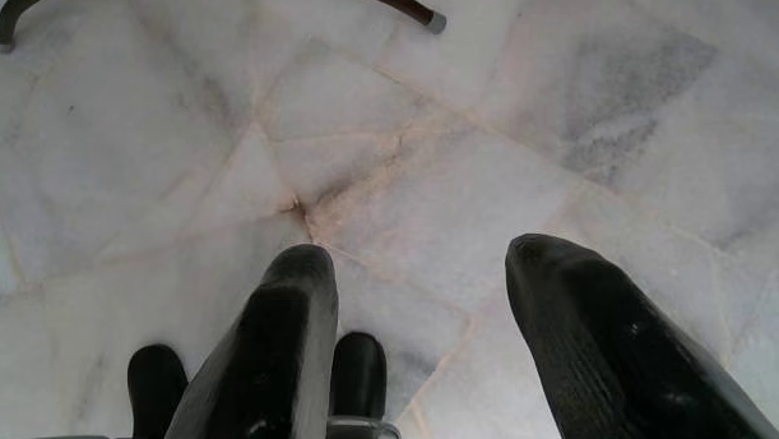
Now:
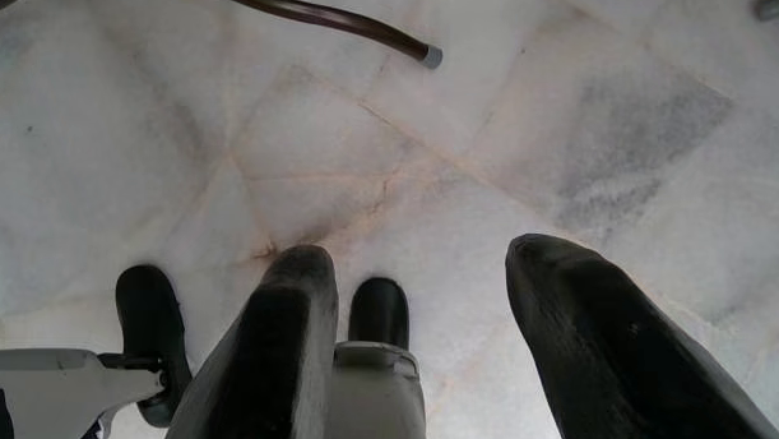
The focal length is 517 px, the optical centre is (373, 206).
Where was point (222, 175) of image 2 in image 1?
[249, 139]
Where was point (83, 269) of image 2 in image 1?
[120, 232]
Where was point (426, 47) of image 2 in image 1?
[431, 13]
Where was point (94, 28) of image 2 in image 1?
[131, 18]
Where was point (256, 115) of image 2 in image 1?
[279, 84]
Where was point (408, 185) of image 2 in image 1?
[422, 138]
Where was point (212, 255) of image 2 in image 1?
[241, 212]
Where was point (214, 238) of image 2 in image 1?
[243, 196]
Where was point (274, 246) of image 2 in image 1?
[299, 200]
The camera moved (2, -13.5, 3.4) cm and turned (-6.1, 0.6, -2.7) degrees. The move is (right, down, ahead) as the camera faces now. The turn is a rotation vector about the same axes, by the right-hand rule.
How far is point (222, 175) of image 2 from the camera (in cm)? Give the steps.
In image 1: (249, 139)
Lens distortion: small
With the camera's turn undone = (249, 139) rotated by (6.1, -0.6, 2.7) degrees = (245, 76)
Shift in y = 76 - 175 = -99 px
Pixels from centre = 76 - 206 = -130 px
Depth = (focal length * move down - pixels from centre * move ahead) / shift = (517 * (-13.5) - (-130) * 3.4) / (-99) = (-6979.5 - (-442)) / (-99) = -6537.5 / (-99) = 66.0 cm
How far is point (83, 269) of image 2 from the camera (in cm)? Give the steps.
In image 1: (120, 232)
Lens distortion: small
With the camera's turn undone = (120, 232) rotated by (6.1, -0.6, 2.7) degrees = (113, 165)
Shift in y = 165 - 269 = -104 px
Pixels from centre = 165 - 206 = -41 px
Depth = (focal length * move down - pixels from centre * move ahead) / shift = (517 * (-13.5) - (-41) * 3.4) / (-104) = (-6979.5 - (-139.4)) / (-104) = -6840.1 / (-104) = 65.8 cm
